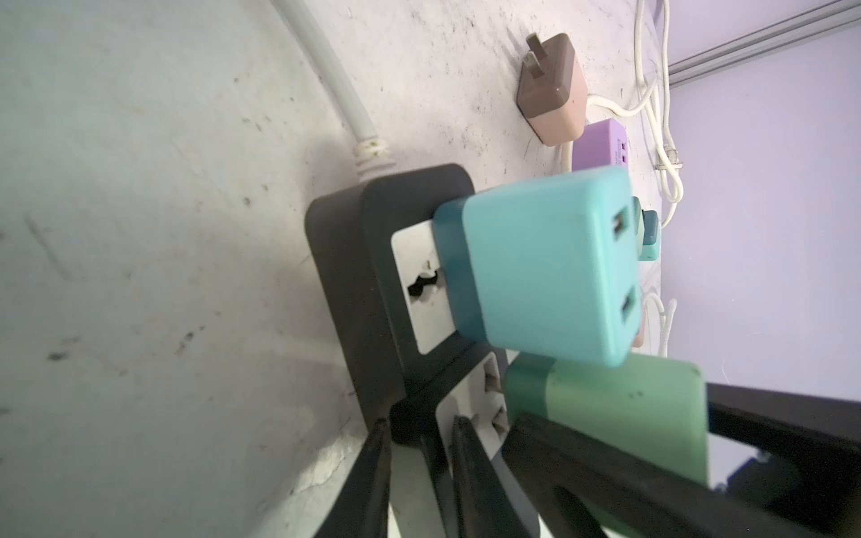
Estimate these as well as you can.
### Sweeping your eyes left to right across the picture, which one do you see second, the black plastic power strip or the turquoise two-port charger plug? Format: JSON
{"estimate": "the turquoise two-port charger plug"}

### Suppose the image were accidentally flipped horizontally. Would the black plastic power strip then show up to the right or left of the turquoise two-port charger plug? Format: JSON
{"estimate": "right"}

